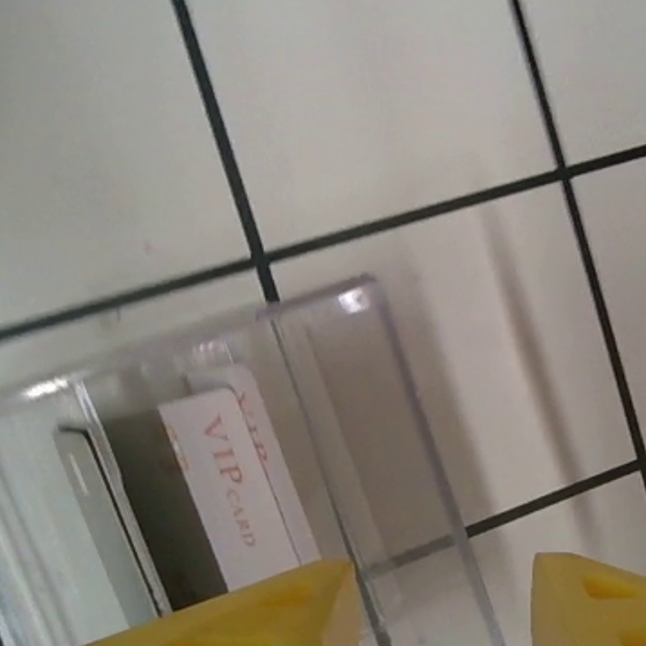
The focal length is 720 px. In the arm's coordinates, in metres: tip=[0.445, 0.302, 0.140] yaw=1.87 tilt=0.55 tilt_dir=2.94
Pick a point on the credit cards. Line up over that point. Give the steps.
Credit cards: pixel (222, 477)
Where the gripper would land: (324, 452)
Gap right in the picture ~ -0.029 m
Gap up in the picture ~ 0.003 m
Picture right, in the arm's axes = (cos(yaw), sin(yaw)) = (cos(1.87), sin(1.87)) = (-0.295, 0.956)
Picture up, in the arm's axes = (-sin(yaw), cos(yaw)) = (-0.956, -0.295)
Move = gap right * picture right + gap up * picture up = -0.029 * (-0.295, 0.956) + 0.003 * (-0.956, -0.295) = (0.006, -0.029) m
New position = tip + move = (0.445, 0.302) + (0.006, -0.029) = (0.451, 0.273) m
Length of the move = sqrt(0.006**2 + (-0.029)**2) = 0.030 m
Lined up already (within 0.02 m)? 0.030 >= 0.02, so no
